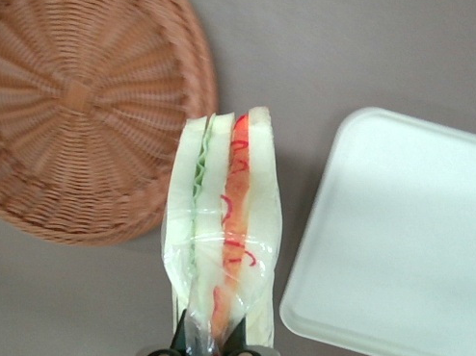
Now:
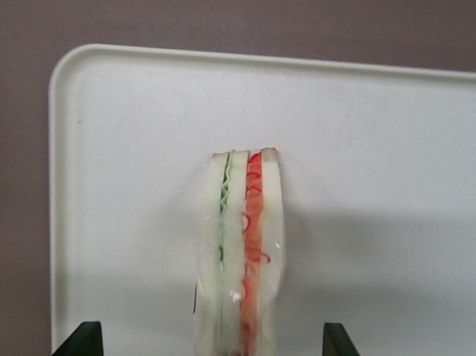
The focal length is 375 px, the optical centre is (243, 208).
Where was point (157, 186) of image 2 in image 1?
[388, 206]
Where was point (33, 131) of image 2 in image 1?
[311, 152]
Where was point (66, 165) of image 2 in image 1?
[329, 180]
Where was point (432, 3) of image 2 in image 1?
out of view
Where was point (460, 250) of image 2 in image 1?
out of view
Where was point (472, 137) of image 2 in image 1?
out of view
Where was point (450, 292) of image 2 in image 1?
out of view
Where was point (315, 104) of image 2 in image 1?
out of view
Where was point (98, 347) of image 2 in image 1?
on the gripper
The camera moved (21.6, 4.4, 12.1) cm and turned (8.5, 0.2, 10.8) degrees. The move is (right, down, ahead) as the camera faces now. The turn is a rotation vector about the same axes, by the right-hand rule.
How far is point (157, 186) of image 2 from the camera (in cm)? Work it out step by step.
Match in image 1: (388, 206)
Lens distortion: small
Without the rotation = (388, 206) rotated by (-8.5, -0.2, -10.8) degrees = (389, 234)
Parallax in x = 389 - 157 = 232 px
Pixels from centre = 389 - 243 = 146 px
Depth = (focal length × move right - pixels from centre × move ahead) / parallax = (375 × 21.6 - 146 × 12.1) / 232 = (8100 - 1766.6) / 232 = 6333.4 / 232 = 27.3 cm
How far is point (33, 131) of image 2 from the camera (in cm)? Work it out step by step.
Match in image 1: (311, 152)
Lens distortion: small
Without the rotation = (311, 152) rotated by (-8.5, -0.2, -10.8) degrees = (302, 196)
Parallax in x = 302 - 33 = 269 px
Pixels from centre = 302 - 243 = 59 px
Depth = (focal length × move right - pixels from centre × move ahead) / parallax = (375 × 21.6 - 59 × 12.1) / 269 = (8100 - 713.9) / 269 = 7386.1 / 269 = 27.5 cm
